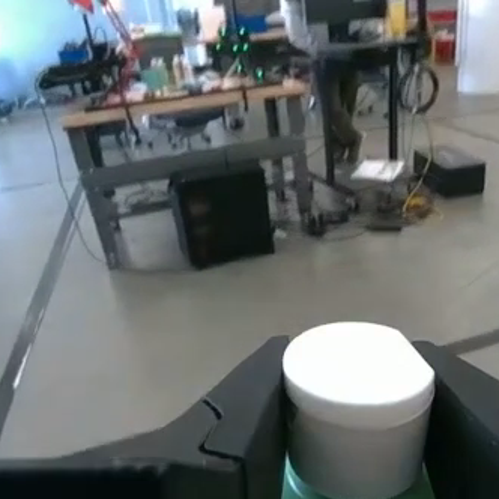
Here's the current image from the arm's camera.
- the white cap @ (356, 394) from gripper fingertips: 28 millimeters.
